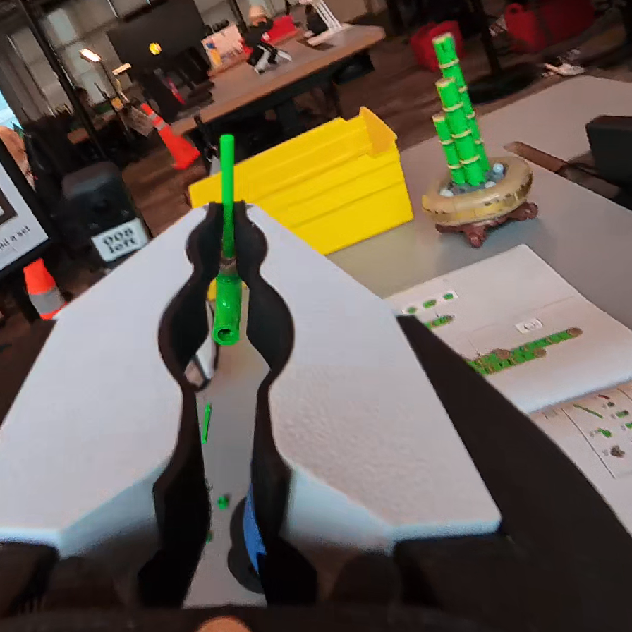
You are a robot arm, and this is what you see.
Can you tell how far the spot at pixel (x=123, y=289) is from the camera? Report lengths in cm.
9.8
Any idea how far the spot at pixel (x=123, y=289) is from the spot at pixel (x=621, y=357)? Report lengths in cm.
35.1
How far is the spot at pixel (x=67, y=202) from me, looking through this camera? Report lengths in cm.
37.9
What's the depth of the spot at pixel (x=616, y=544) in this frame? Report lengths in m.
0.071
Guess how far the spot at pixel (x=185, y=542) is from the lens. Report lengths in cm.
38.0
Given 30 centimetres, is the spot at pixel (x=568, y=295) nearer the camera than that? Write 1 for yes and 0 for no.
0
